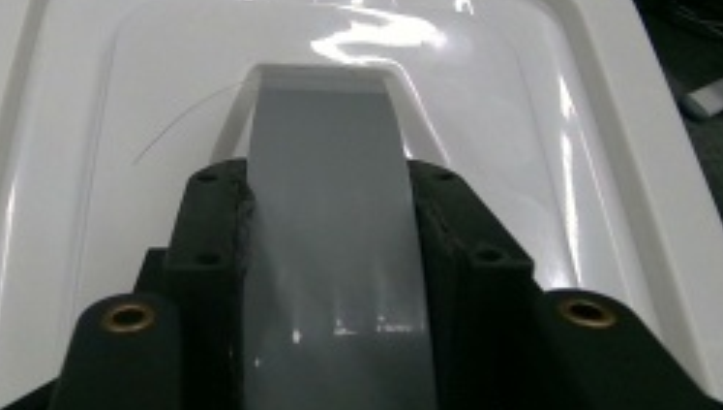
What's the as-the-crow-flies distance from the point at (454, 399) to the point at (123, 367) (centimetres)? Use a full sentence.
Measured in 3D, the distance from the point at (454, 399) to the point at (123, 367) is 4.2 centimetres.

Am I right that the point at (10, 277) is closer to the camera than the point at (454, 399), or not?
No

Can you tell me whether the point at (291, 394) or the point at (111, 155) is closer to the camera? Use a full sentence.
From the camera's viewpoint, the closer of the point at (291, 394) and the point at (111, 155) is the point at (291, 394).

